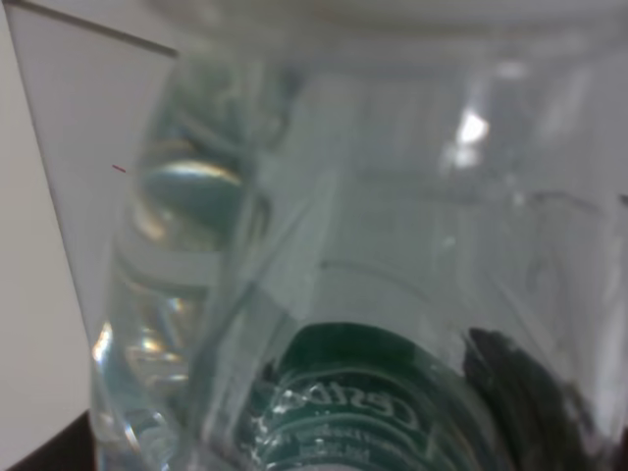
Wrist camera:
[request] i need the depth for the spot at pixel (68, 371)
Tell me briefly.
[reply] Close to 0.403 m.
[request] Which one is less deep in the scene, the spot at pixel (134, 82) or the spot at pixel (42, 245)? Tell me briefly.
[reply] The nearer one is the spot at pixel (134, 82).
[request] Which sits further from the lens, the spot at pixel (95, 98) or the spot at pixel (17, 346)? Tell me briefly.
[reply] The spot at pixel (17, 346) is farther.
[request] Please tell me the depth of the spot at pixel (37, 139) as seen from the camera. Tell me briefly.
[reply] Maybe 0.290 m.
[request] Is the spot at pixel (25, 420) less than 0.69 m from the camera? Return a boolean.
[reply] true
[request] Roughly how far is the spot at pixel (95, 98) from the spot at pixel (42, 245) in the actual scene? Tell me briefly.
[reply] Around 0.095 m, point to point.
